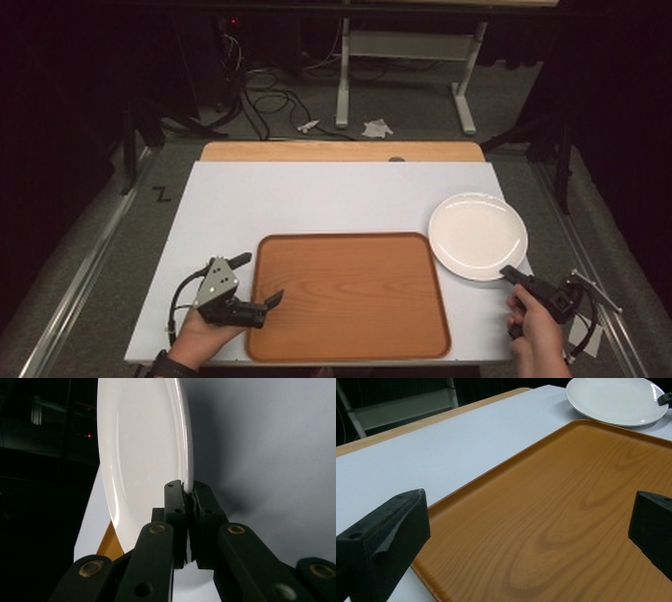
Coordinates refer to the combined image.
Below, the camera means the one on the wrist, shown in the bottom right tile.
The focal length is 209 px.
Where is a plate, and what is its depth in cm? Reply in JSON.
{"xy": [616, 396], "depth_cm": 45.9}
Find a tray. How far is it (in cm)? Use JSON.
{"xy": [574, 511], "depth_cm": 23.4}
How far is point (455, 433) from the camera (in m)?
0.403
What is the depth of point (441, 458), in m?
0.335
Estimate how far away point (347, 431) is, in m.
1.435
